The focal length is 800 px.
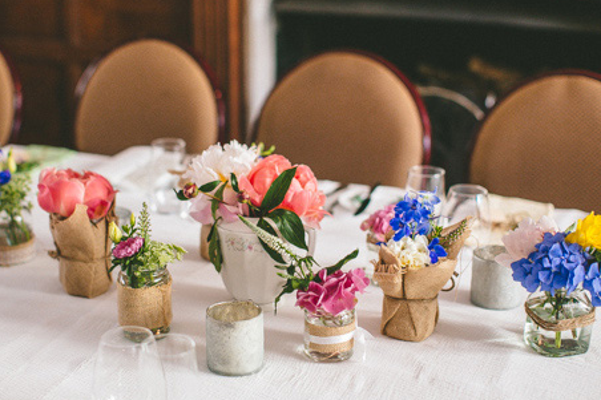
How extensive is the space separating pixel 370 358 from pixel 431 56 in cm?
232

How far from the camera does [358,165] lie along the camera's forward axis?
6.60 feet

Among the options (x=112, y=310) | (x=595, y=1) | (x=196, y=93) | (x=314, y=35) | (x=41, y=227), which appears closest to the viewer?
(x=112, y=310)

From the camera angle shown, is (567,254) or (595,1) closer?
(567,254)

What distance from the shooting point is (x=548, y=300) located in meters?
1.04

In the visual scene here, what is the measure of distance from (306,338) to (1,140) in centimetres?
165

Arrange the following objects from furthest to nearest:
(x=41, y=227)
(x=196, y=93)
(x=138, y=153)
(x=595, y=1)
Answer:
1. (x=595, y=1)
2. (x=196, y=93)
3. (x=138, y=153)
4. (x=41, y=227)

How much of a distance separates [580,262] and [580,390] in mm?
157

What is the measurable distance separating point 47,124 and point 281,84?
1912 mm

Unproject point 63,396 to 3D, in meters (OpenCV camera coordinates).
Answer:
(-0.28, 0.23, 0.94)

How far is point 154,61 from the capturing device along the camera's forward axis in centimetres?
222

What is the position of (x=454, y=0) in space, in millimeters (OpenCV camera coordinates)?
(564, -734, 2962)

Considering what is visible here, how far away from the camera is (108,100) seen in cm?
225

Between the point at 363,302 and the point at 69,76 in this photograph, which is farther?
the point at 69,76

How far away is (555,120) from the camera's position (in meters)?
1.84

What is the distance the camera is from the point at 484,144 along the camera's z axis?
1898mm

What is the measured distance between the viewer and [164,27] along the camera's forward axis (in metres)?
3.28

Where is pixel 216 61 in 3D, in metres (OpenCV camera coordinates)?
(-0.34, -0.55, 3.17)

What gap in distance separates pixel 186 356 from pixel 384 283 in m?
0.37

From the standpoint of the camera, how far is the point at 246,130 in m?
3.34

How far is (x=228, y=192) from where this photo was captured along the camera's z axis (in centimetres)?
107

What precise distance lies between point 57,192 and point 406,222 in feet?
1.61
